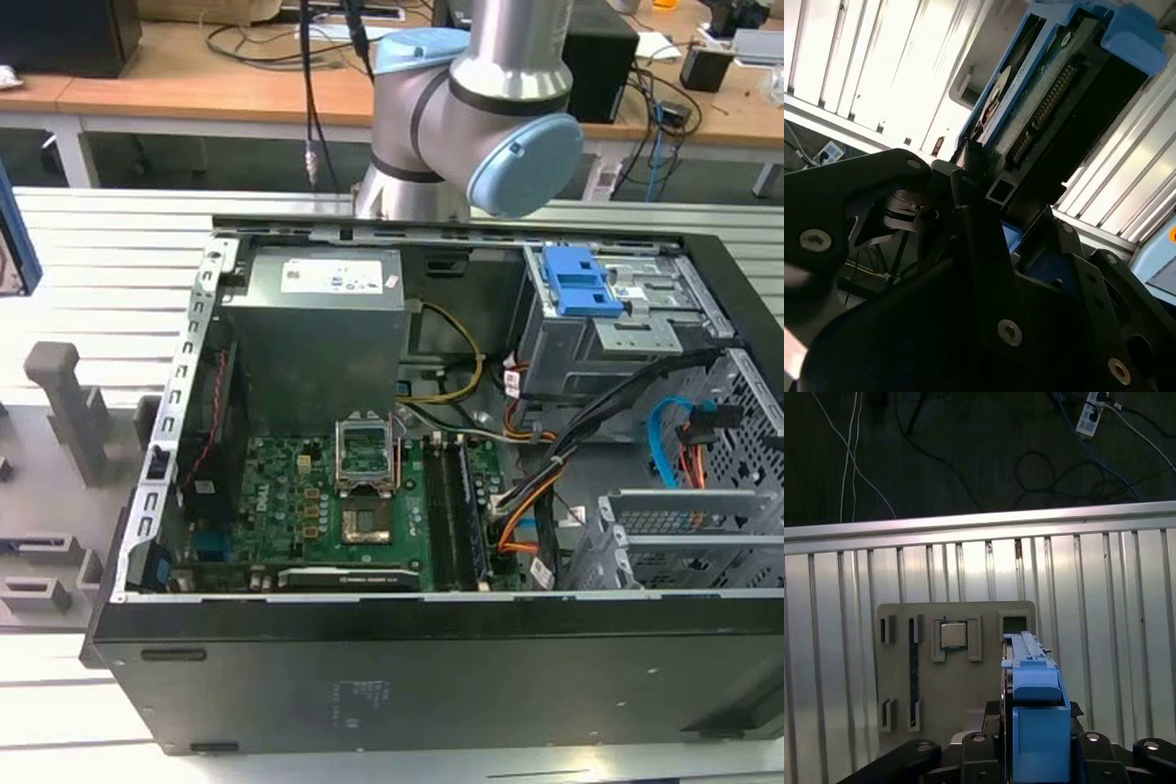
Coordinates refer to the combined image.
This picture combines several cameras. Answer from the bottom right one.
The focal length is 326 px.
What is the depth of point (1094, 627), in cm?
43.9
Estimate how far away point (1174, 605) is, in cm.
44.1
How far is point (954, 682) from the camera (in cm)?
42.4
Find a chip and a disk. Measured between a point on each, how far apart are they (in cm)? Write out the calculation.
Chip: pixel (954, 634), depth ≈ 41.7 cm
Disk: pixel (1035, 719), depth ≈ 11.5 cm
Gap across the image ≈ 7.9 cm
Depth gap = 41.7 − 11.5 = 30.2 cm
Distance = √(gap across the image² + depth gap²) = √(7.9² + 30.2²) = 31.2 cm
